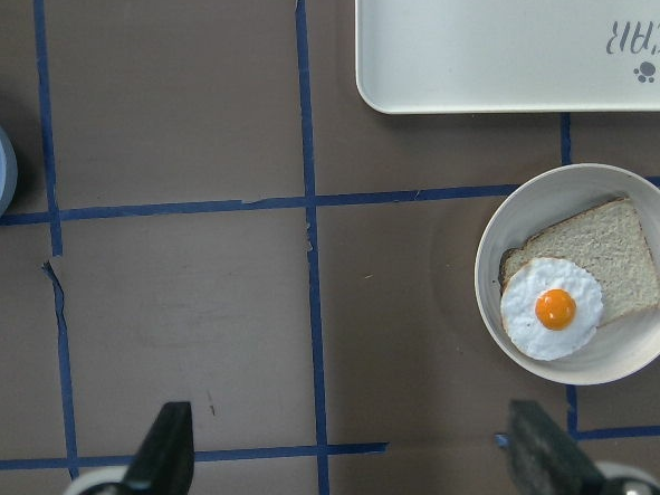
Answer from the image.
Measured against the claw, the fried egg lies right.
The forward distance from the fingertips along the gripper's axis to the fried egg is 29.6cm.
